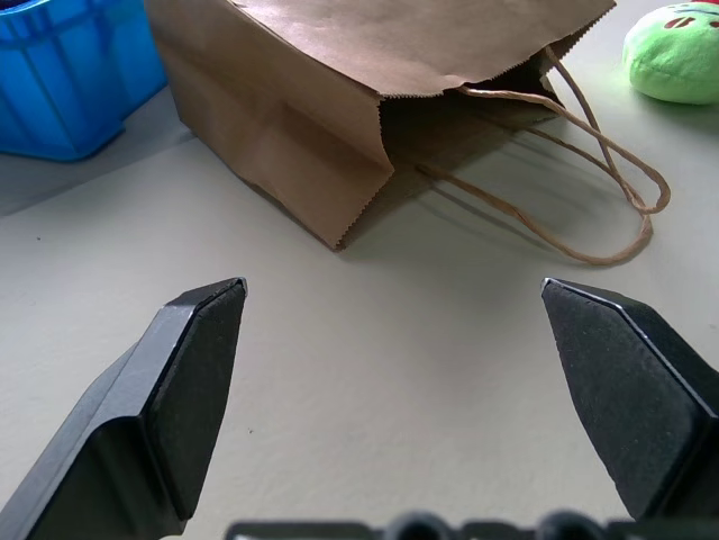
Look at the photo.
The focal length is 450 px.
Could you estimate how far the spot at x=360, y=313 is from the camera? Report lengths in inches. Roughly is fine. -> Close to 7 in.
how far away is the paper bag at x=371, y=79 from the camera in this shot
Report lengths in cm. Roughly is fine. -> Roughly 16 cm.
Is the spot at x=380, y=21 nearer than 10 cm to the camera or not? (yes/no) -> no
